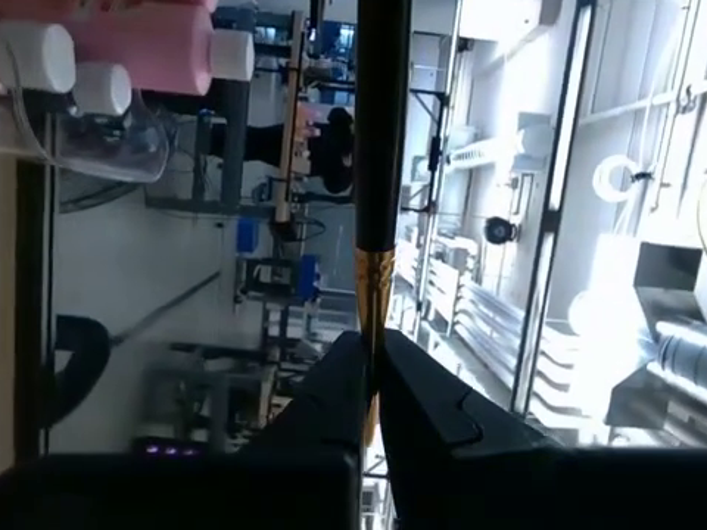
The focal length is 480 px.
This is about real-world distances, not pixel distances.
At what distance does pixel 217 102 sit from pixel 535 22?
169.7cm

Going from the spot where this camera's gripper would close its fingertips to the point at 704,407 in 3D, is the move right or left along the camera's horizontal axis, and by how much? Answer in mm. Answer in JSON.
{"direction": "right", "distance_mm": 1037}

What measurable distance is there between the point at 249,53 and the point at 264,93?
112.55 inches

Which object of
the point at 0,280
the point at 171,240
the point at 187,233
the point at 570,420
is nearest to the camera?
the point at 0,280

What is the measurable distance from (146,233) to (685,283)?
276.6 centimetres

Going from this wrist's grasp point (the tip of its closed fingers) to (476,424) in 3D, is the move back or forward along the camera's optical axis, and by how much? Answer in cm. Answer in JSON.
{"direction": "back", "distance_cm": 4.6}

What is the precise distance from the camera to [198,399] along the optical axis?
332.6cm

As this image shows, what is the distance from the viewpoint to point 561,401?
1.799 meters

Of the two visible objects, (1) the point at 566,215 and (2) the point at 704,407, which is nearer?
(2) the point at 704,407

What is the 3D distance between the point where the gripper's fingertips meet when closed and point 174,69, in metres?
0.229

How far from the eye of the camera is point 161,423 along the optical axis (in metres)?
3.444

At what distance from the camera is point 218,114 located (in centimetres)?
265.4

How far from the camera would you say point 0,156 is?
1.012ft

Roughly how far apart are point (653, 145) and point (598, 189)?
0.237 m

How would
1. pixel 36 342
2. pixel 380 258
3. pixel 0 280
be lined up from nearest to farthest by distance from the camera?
pixel 380 258 → pixel 0 280 → pixel 36 342

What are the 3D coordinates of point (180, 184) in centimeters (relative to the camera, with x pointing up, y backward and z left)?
(53.3, -310.6, 115.1)

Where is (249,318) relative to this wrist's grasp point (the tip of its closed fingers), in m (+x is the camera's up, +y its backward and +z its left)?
(-0.464, -4.137, 0.942)

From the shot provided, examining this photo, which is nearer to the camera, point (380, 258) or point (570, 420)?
point (380, 258)

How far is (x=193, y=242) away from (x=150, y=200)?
1.147 meters

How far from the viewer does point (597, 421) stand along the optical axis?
1658 millimetres

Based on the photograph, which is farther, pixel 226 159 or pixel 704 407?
pixel 226 159

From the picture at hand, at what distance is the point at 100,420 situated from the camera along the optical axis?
259.2 cm

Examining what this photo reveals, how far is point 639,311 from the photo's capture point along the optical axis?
1.544 meters

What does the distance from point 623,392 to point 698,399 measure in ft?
0.681

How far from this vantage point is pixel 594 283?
173.8 cm

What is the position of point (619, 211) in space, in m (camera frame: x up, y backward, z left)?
(0.215, -1.950, -1.058)

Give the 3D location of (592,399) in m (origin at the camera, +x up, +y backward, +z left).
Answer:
(-0.467, -1.685, -0.826)
